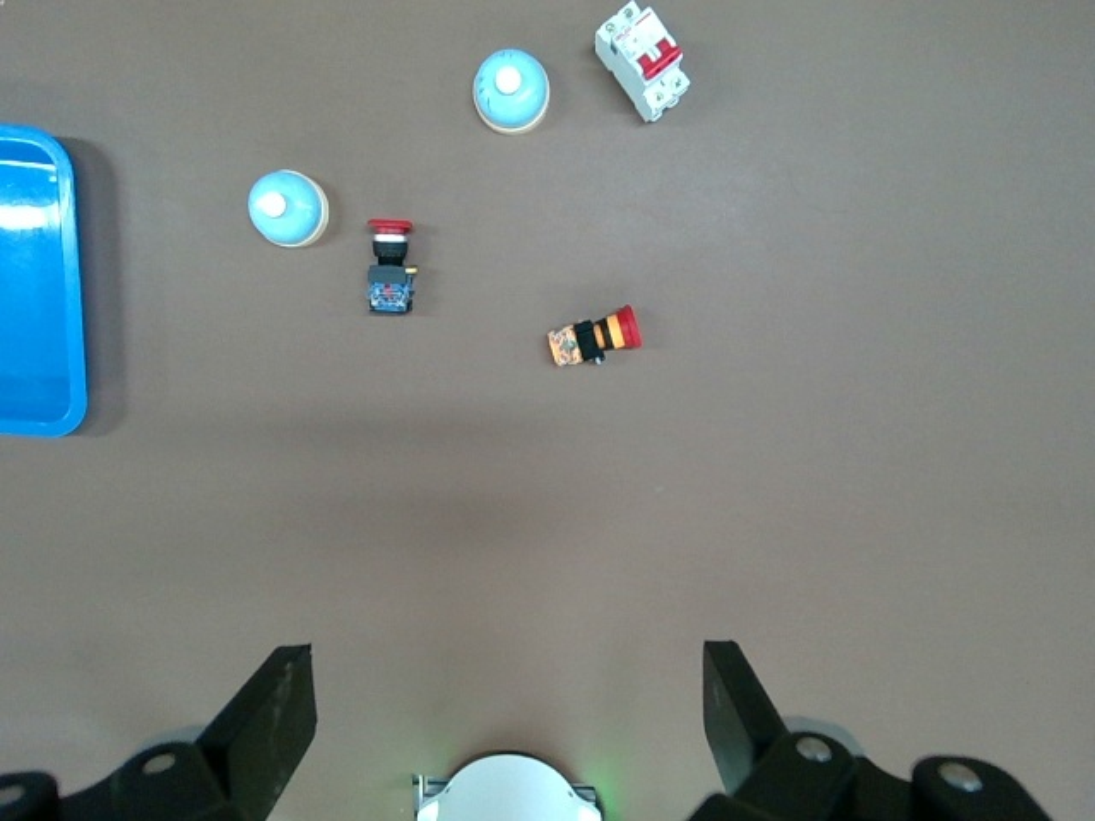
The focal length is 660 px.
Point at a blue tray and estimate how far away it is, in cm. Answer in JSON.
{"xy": [43, 377], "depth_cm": 60.7}
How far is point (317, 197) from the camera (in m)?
0.557
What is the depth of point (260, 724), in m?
0.122
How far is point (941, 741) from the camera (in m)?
0.668
